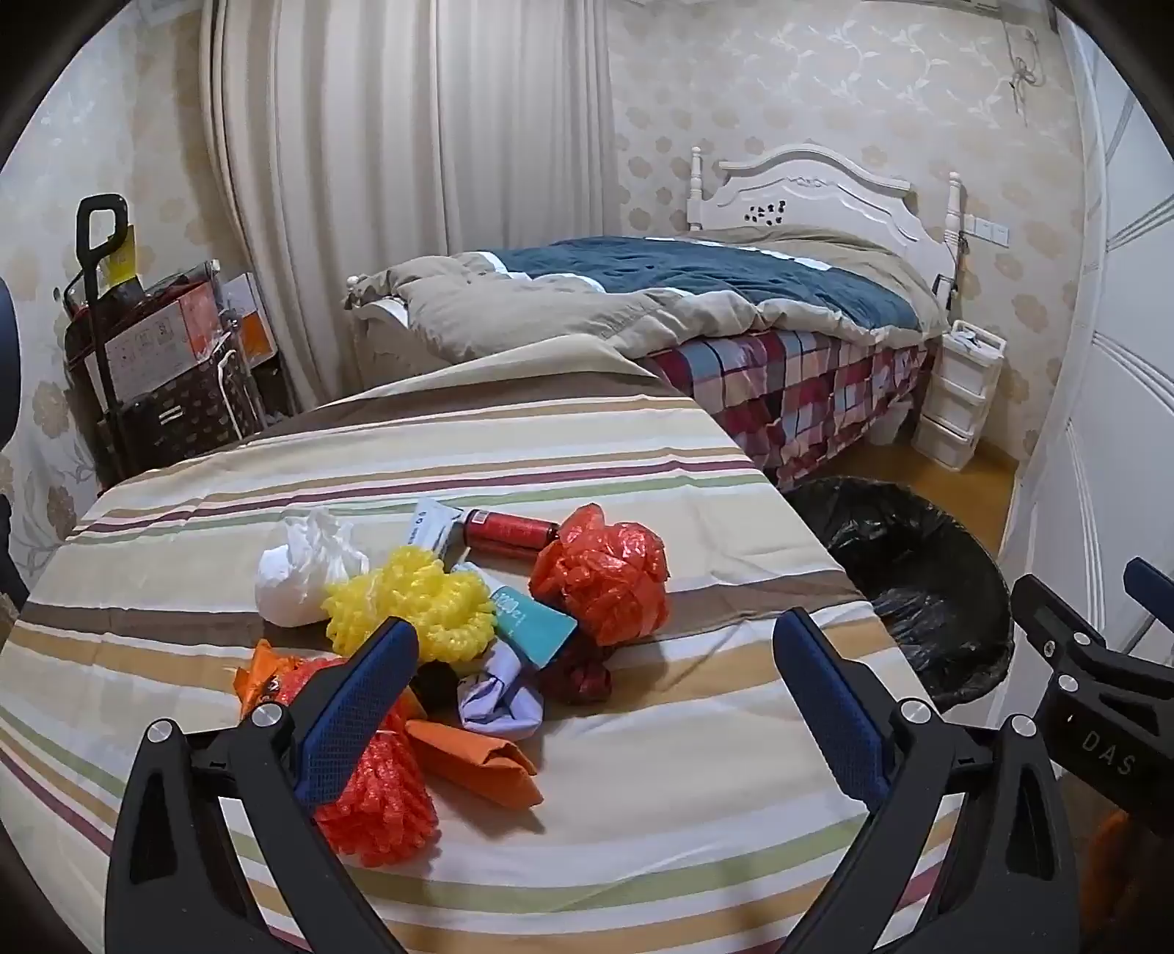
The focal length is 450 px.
Q1. Which one is less deep in the scene, the striped bedspread near x=695, y=816 or the white plastic bag near x=315, y=555?
A1. The striped bedspread.

Q2. Is the red plastic bag near x=605, y=574 small enough across to fit a 140mm opening?
A2. Yes.

Q3. Give me the range from the camera to the red plastic bag near x=605, y=574. (Unit: millimeters)
A3. ~175mm.

